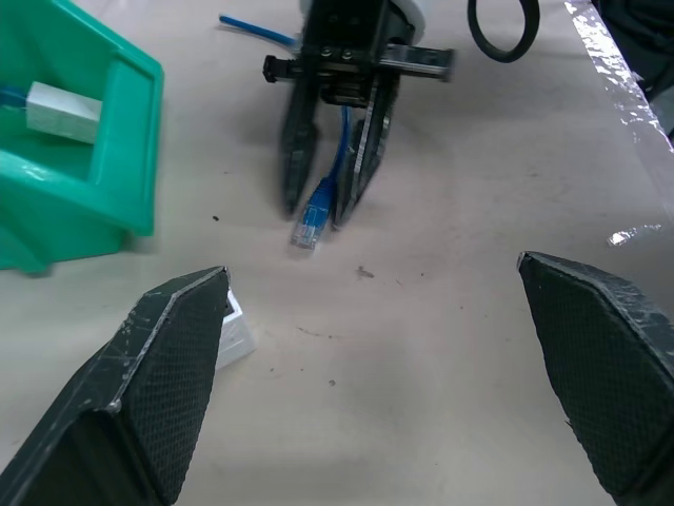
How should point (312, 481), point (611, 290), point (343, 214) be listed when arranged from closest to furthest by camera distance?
point (611, 290) < point (312, 481) < point (343, 214)

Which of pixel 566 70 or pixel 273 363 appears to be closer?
pixel 273 363

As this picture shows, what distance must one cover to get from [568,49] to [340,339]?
0.25 m

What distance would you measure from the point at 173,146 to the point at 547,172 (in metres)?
0.20

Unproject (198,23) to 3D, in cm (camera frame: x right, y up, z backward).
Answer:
(-9.7, 16.2, -28.9)

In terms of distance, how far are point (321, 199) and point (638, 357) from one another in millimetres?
151

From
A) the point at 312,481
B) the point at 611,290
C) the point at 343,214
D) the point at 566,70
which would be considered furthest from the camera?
the point at 566,70

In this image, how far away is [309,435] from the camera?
145 millimetres

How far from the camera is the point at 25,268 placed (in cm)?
18.2

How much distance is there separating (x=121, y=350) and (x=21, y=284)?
0.16 m

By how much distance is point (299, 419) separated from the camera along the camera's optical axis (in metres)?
0.15

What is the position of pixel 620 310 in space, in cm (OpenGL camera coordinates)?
(4.7, -0.9, -6.9)

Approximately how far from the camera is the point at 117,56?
20.6 cm

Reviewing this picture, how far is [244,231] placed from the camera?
19.5cm

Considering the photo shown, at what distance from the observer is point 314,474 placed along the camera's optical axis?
0.14 m

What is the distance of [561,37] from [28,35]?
312 millimetres

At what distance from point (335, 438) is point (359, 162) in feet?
0.38

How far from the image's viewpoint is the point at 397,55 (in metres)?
0.18

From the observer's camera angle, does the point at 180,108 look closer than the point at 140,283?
No

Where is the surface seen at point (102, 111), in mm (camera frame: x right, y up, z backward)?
(-110, 67, -193)

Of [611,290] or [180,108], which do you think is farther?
[180,108]

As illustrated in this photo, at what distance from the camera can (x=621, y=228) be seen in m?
0.19

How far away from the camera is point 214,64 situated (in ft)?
0.87
